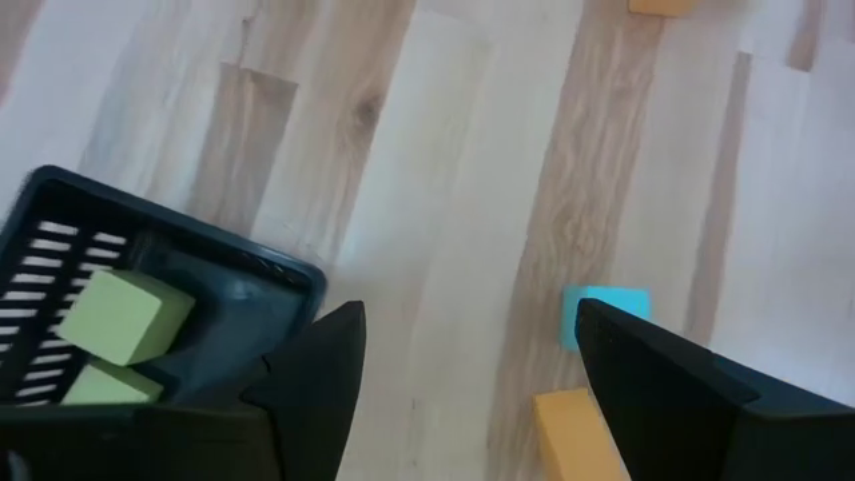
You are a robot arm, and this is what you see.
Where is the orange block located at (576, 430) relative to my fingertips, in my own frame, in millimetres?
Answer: 55 millimeters to the right, 90 millimeters down, 58 millimeters forward.
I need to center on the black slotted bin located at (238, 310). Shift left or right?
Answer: Left.
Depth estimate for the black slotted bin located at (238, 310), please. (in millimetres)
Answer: 203 millimeters.
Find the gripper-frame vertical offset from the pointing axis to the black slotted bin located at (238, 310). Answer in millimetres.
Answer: 43 millimeters down.
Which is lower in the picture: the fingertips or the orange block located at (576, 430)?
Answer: The orange block located at (576, 430).
